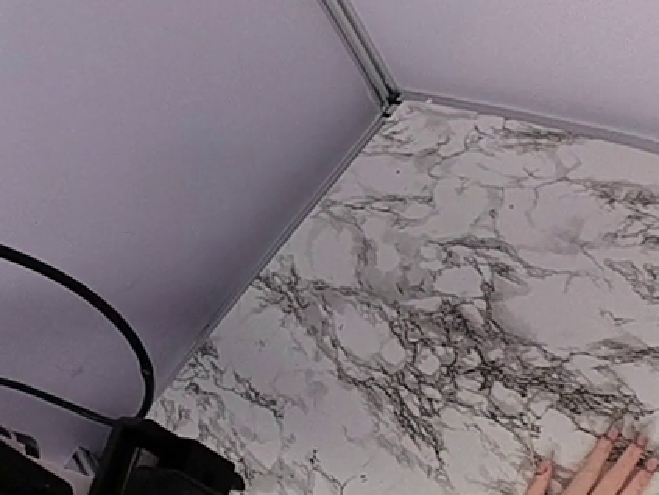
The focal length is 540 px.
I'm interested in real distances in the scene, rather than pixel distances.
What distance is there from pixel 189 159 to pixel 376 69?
342 millimetres

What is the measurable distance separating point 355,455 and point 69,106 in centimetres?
49.2

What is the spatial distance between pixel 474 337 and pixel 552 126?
11.82 inches

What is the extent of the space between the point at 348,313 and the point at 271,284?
0.135 metres

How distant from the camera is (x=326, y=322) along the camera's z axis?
618 mm

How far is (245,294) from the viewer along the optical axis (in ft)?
2.342

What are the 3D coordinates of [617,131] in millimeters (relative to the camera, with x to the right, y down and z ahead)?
(351, -142, 581)

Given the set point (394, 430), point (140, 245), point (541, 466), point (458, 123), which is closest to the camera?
point (541, 466)

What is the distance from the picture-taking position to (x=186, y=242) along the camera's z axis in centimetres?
70.4

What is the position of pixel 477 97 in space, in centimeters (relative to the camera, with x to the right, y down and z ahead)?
(21.5, -21.8, 74.1)

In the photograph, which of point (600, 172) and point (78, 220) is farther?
point (78, 220)

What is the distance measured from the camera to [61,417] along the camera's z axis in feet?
2.127

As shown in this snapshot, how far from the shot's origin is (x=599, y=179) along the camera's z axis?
21.69 inches

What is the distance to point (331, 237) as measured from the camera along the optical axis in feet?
2.295

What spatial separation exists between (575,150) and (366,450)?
417mm

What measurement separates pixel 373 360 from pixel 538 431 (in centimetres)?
19.3

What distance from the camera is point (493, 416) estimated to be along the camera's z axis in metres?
0.458

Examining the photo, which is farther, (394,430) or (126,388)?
(126,388)

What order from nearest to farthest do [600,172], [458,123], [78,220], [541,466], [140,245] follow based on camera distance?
[541,466]
[600,172]
[78,220]
[140,245]
[458,123]

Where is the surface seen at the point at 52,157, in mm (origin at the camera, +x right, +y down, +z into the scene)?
(-318, -104, 556)

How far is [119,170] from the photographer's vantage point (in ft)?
2.021

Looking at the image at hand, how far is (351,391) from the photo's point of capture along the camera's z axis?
54.7cm

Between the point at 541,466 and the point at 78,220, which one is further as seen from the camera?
the point at 78,220
